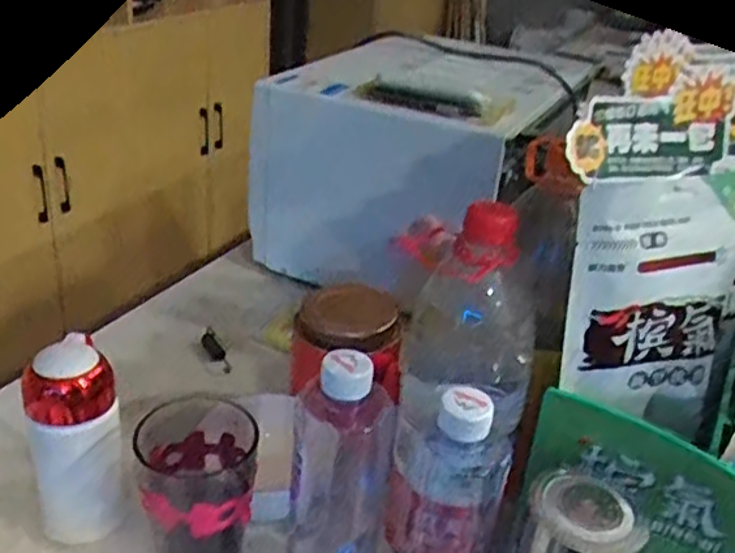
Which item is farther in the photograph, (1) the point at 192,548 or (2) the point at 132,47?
(2) the point at 132,47

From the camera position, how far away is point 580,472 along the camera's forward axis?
494mm

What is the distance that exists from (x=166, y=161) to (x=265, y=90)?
1.324m

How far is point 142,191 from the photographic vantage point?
216.5 cm

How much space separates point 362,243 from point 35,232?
117.1 cm

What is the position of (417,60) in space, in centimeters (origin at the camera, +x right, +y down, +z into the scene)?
(6.8, -29.3, 105.4)

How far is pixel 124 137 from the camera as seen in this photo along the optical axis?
2085mm

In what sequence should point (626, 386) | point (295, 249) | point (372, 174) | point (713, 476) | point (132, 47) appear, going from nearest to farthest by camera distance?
point (713, 476) → point (626, 386) → point (372, 174) → point (295, 249) → point (132, 47)

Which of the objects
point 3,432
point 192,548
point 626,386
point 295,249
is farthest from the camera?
point 295,249

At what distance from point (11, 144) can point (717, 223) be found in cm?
163.2

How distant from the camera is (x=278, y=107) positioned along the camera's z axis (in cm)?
91.9

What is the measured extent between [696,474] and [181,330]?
0.609 metres

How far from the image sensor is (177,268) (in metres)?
2.293

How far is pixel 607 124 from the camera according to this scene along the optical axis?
0.462 m

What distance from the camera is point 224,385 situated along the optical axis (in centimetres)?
82.8

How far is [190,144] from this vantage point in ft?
7.275

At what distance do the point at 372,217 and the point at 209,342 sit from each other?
0.794 ft

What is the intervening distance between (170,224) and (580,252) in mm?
1911

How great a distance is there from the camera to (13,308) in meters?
1.887

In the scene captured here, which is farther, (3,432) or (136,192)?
(136,192)

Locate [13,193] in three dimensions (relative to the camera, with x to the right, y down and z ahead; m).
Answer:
(-0.811, -0.190, 1.779)

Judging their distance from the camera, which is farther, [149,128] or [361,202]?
[149,128]

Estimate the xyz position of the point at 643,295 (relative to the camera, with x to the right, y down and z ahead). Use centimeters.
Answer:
(16.7, 1.1, 47.2)
